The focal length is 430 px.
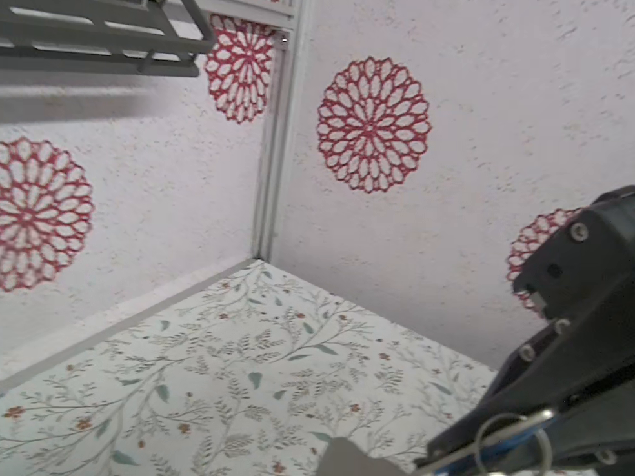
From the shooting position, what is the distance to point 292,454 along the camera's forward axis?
464 millimetres

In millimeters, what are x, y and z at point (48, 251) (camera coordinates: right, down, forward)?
(-336, 17, 524)

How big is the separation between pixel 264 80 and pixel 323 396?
1.722 ft

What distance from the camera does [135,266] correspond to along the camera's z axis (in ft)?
2.15

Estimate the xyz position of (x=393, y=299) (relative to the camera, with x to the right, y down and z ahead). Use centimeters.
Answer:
(14.0, 11.2, 82.6)

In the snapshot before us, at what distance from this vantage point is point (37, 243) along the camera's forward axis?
0.51 meters

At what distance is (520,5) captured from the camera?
628 mm

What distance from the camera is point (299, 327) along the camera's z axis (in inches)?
26.87

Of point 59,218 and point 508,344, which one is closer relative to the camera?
point 59,218

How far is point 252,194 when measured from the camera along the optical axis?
2.853 feet

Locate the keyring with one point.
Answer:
[548, 451]

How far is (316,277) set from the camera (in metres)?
0.90

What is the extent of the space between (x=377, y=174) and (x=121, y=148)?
420mm

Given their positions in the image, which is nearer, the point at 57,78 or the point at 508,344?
the point at 57,78

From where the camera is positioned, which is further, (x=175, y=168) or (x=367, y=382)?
(x=175, y=168)

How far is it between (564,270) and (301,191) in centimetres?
72.0

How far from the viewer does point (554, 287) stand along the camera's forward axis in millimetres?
177

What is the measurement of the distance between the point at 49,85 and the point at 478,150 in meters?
0.58
